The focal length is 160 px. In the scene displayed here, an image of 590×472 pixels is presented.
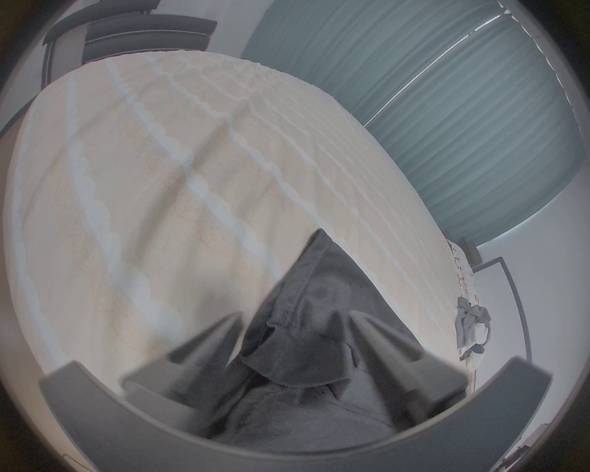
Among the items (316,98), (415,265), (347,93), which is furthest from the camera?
(347,93)

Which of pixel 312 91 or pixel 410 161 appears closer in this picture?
pixel 312 91

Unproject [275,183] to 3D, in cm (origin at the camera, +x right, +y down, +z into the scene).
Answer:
(-2.0, -5.3, 15.7)

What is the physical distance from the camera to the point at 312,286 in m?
0.121

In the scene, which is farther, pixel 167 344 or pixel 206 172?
pixel 206 172

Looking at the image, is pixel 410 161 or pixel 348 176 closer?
pixel 348 176

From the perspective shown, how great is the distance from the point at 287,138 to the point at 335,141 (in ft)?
0.575

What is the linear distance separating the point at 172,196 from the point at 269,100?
289 millimetres

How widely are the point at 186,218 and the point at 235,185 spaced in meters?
0.052

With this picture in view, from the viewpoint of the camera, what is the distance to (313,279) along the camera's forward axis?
125mm

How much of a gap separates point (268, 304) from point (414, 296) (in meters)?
0.265

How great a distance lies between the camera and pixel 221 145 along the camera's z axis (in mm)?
138

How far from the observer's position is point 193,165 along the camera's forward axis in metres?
0.111

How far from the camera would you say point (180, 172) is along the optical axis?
0.102m

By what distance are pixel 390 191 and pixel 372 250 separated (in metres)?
0.296

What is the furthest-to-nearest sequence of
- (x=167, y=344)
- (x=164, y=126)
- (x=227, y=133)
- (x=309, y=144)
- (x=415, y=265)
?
(x=415, y=265), (x=309, y=144), (x=227, y=133), (x=164, y=126), (x=167, y=344)

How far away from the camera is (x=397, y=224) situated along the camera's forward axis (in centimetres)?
31.3

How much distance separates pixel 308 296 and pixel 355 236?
115 millimetres

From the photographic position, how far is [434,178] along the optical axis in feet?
3.716

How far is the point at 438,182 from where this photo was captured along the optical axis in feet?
3.700

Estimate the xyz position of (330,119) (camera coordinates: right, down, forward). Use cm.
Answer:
(11.3, -37.0, 43.0)

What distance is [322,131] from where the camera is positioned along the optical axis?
1.043 ft

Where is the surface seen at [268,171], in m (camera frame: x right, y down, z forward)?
(-0.028, -0.067, 0.159)
